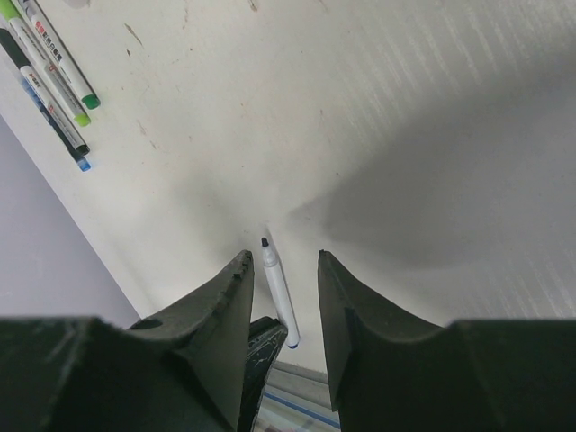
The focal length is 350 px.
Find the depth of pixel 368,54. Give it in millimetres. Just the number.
102
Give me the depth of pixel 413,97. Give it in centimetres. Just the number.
9.9
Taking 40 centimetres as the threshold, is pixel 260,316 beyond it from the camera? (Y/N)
N
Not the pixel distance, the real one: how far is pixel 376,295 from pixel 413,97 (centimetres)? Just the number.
5.7
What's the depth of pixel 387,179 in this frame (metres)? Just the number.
0.120
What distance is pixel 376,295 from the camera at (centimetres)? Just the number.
9.6
